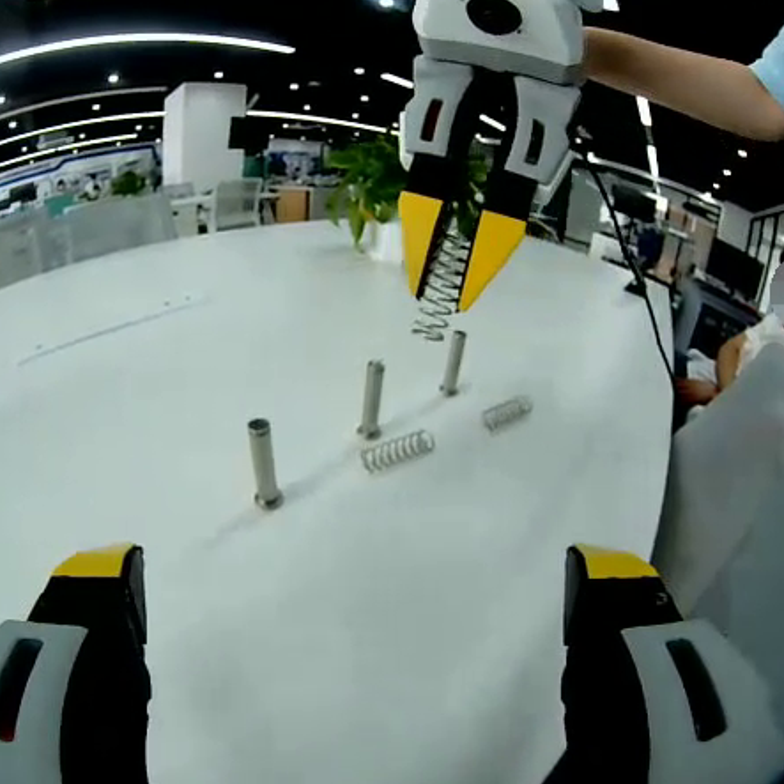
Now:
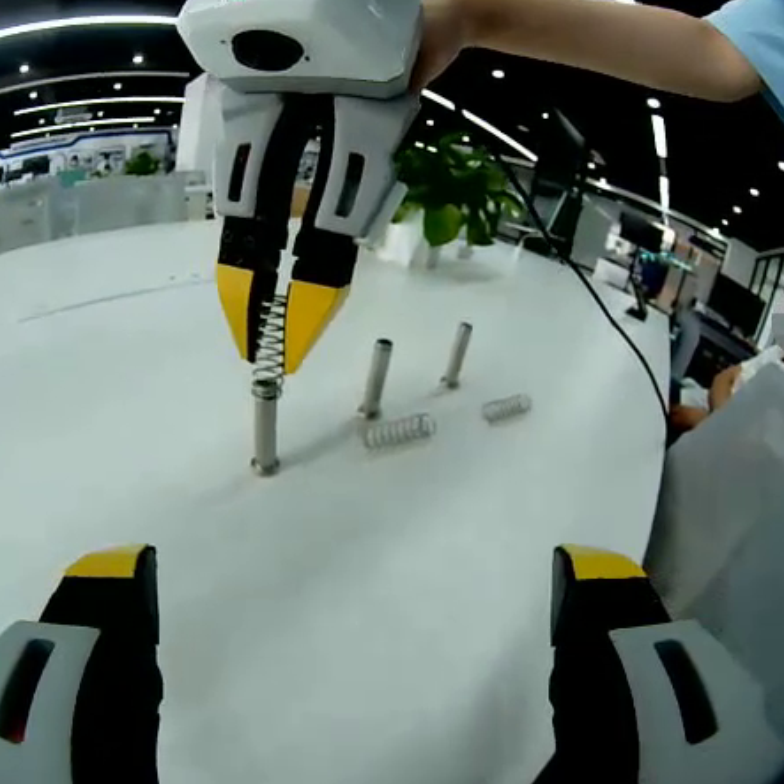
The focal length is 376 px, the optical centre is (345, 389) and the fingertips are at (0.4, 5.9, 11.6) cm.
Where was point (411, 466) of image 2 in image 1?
[413, 484]
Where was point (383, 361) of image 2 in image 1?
[376, 382]
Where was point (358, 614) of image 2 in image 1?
[367, 636]
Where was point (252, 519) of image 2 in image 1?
[258, 553]
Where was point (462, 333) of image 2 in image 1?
[457, 340]
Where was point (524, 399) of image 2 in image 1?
[525, 400]
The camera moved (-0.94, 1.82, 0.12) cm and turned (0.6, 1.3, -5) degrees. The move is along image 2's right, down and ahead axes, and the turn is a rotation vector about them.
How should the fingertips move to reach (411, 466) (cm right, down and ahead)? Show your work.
In image 1: (413, 484)
Lens distortion: too large to triangulate
Depth by eye ≈ 23.0 cm
Right of the camera = (x - centre x) * depth / focal length = (411 - 345) * 23.0 / 376 = 4.0 cm
Down from the camera = (y - centre y) * depth / focal length = (466 - 389) * 23.0 / 376 = 4.7 cm
Offset = (right, down, depth) - fingertips = (4.0, 4.7, 23.0) - (0.4, 5.9, 11.6) = (3.6, -1.2, 11.4) cm
If I closed now, would that point be between the fingertips? no
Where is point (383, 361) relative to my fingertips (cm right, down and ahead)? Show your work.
In image 1: (376, 382)
Lens distortion: small
Corrected for the turn = (376, 382) rotated by (-0.6, -1.3, 5) degrees = (368, 388)
Shift in y = 388 - 361 = 27 px
Pixels from centre = 388 - 389 = -1 px
Depth = (focal length * move down - pixels from centre * move ahead) / shift = (376 * 1.82 - (-1) * 0.12) / 27 = (684.32 - (-0.12)) / 27 = 684.44 / 27 = 25.3 cm
Right of the camera = (x - centre x) * depth / focal length = (383 - 345) * 25.3 / 376 = 2.6 cm
Down from the camera = (y - centre y) * depth / focal length = (361 - 389) * 25.3 / 376 = -1.9 cm
Offset = (right, down, depth) - fingertips = (2.6, -1.9, 25.3) - (0.4, 5.9, 11.6) = (2.2, -7.8, 13.7) cm
If I closed now, would that point be between the fingertips? no
